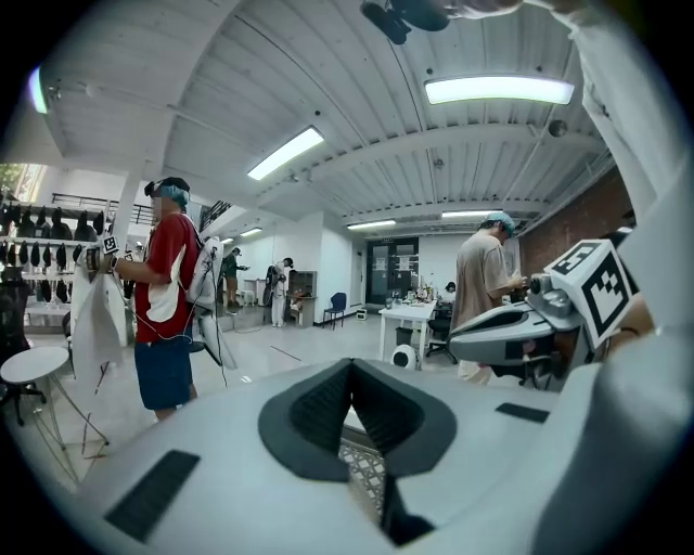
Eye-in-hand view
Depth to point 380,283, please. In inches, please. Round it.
about 205 in

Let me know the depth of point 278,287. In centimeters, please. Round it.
about 341 cm

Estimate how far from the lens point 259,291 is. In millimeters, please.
about 4420 mm

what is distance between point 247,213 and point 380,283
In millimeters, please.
about 4298 mm

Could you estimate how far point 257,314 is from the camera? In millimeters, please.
about 3411 mm

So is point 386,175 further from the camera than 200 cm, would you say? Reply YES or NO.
YES

